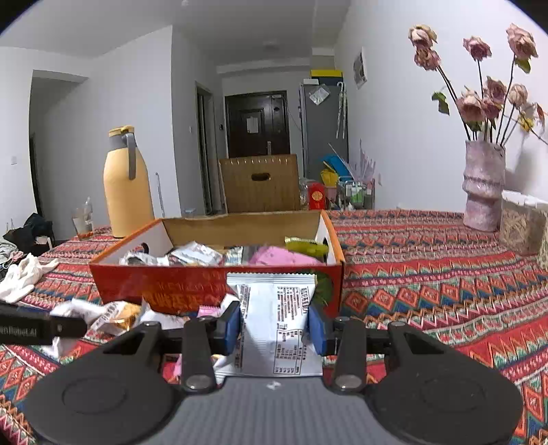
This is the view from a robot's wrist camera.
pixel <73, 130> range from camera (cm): 244.5
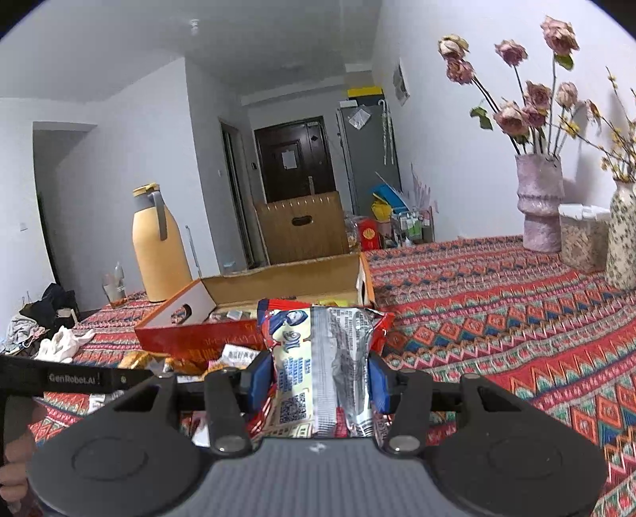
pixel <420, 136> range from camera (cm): 186.0
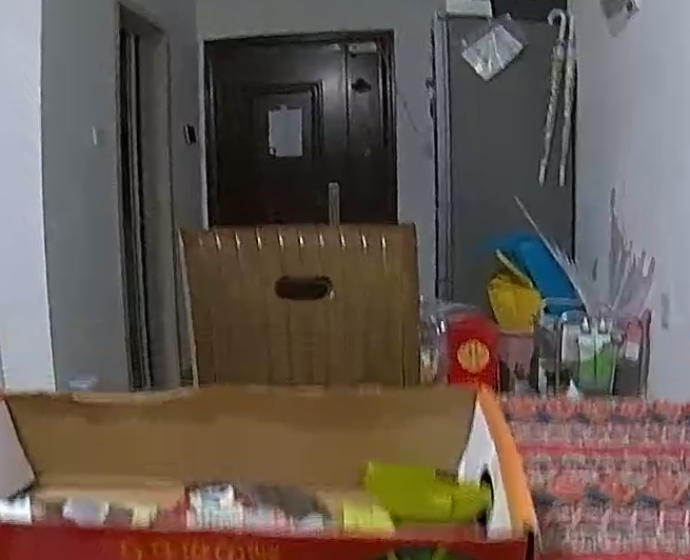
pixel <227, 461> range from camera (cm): 48.9
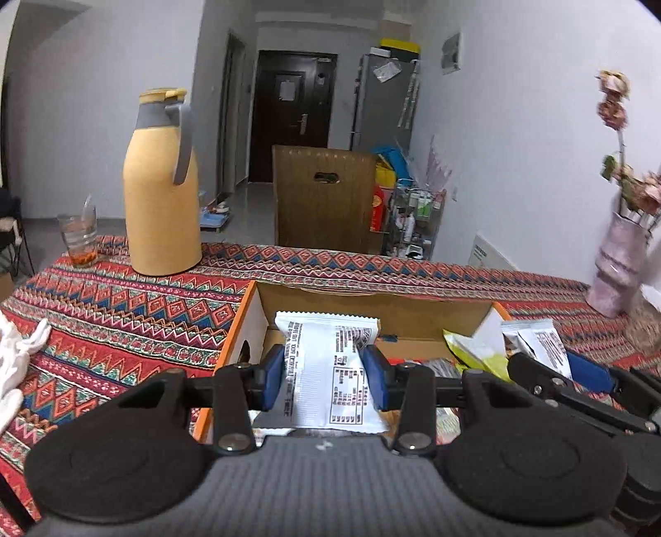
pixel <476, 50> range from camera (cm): 135.2
